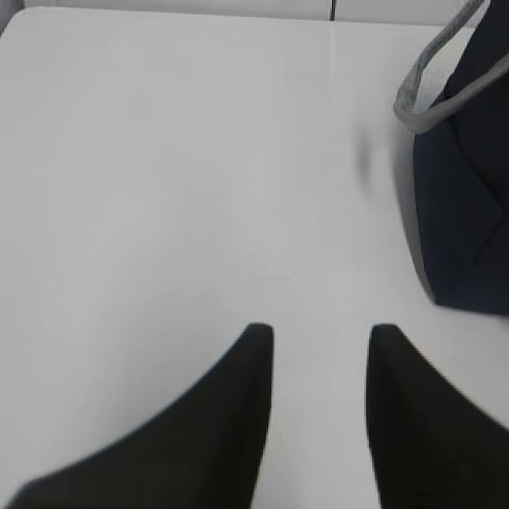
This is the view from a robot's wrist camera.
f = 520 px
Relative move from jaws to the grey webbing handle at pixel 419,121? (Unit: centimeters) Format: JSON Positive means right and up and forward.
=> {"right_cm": 7.3, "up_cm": 1.6, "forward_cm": 29.7}
